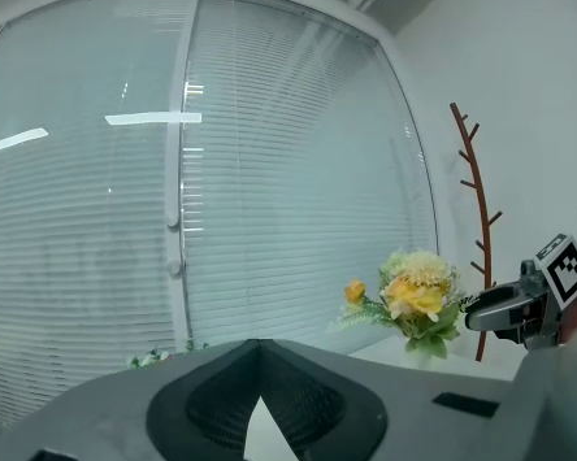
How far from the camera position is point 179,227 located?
0.380 meters

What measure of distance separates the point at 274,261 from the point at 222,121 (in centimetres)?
38.3

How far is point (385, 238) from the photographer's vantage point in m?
0.670

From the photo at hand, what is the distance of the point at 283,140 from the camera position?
527 millimetres

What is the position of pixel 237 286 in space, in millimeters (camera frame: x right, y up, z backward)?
(-116, -129, -427)

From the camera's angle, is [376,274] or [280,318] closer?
[280,318]

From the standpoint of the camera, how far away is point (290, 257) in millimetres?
497

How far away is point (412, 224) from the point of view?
2.497 ft

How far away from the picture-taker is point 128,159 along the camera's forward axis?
0.333 m

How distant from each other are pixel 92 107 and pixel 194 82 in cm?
27.0

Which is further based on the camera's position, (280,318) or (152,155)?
(280,318)

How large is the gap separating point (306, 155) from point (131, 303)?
22.74 inches

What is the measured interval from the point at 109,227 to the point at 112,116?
10.83 inches

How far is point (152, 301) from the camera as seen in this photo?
13.05 inches

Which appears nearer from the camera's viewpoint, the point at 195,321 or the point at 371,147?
the point at 195,321

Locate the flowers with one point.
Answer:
(417, 294)

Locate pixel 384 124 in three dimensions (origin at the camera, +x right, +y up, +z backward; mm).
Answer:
(407, 442, -757)

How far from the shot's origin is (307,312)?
1.653 feet
